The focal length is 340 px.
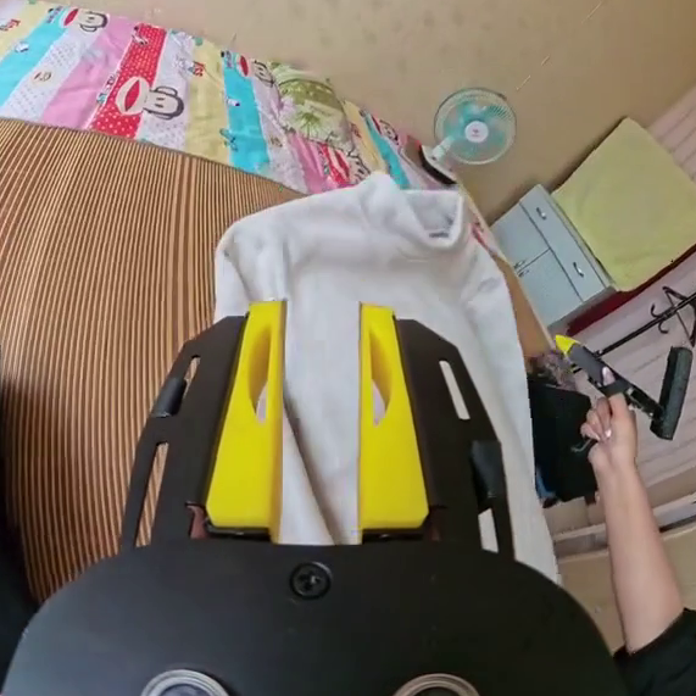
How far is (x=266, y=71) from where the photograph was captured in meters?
1.122

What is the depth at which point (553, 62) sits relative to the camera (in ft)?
4.429

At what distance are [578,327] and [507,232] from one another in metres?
0.954

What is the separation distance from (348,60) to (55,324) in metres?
1.612

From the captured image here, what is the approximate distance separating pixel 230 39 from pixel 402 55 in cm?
80.9

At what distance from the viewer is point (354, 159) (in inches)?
46.15

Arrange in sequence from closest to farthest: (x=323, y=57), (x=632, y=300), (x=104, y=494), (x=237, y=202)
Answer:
(x=104, y=494), (x=237, y=202), (x=323, y=57), (x=632, y=300)

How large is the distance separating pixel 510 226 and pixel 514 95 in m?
1.112

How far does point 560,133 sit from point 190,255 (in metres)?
2.572

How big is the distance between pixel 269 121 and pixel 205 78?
28.2cm

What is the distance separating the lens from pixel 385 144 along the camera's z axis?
4.739ft

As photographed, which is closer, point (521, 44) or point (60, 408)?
point (60, 408)

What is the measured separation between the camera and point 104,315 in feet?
1.409

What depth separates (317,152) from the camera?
3.462 ft

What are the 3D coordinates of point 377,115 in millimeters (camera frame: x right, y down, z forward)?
(170, -1211, 1550)

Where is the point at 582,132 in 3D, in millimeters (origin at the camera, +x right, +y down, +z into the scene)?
(1753, -1513, 1874)

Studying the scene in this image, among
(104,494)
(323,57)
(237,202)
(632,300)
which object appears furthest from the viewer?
(632,300)

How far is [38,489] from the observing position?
289 millimetres

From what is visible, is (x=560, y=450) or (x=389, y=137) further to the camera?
(x=389, y=137)

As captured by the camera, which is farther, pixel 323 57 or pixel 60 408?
pixel 323 57

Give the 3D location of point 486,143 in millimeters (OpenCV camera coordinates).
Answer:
(707, -992, 1444)

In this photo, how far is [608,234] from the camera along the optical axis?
6.656ft

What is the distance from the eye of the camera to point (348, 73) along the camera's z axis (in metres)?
1.301
